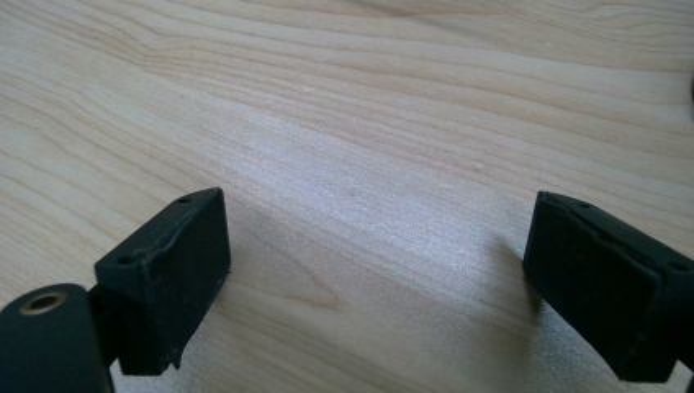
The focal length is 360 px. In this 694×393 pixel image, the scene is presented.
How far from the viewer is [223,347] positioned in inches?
3.56

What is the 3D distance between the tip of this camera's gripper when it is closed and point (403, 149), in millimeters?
24

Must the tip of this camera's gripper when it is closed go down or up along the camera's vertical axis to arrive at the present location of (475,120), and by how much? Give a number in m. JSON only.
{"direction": "up", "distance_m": 0.033}

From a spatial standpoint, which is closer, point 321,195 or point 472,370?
point 472,370

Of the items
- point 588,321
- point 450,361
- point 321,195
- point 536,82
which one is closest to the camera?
point 588,321

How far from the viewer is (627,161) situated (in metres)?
0.12

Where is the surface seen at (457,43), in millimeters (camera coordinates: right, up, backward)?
(44, 60, -140)

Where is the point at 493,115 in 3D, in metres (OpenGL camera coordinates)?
(0.051, 0.028, -0.124)

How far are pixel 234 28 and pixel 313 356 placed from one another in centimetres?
12.7

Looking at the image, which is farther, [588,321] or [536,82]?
[536,82]

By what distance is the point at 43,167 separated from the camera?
0.11 meters

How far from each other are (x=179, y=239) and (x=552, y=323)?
3.67 inches

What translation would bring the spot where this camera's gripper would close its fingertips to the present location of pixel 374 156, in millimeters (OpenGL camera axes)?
(0, 20, -4)

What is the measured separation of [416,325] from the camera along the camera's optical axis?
0.09 meters

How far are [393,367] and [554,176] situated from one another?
77 millimetres

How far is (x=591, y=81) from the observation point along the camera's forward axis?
0.13 meters

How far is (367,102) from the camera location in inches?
4.97

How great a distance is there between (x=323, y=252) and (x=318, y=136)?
0.133ft

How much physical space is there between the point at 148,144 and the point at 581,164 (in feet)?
0.47

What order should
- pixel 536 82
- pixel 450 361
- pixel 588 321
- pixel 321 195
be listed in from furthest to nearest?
pixel 536 82, pixel 321 195, pixel 450 361, pixel 588 321

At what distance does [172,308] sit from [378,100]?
0.09 metres

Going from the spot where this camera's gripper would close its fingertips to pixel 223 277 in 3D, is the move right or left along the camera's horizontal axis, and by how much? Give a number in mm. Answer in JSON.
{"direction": "left", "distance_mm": 42}

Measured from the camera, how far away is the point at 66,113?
4.90 inches

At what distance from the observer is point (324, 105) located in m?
0.13

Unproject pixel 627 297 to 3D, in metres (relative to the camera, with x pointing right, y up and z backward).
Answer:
(0.048, -0.017, -0.060)

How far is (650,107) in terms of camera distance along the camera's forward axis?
0.411ft
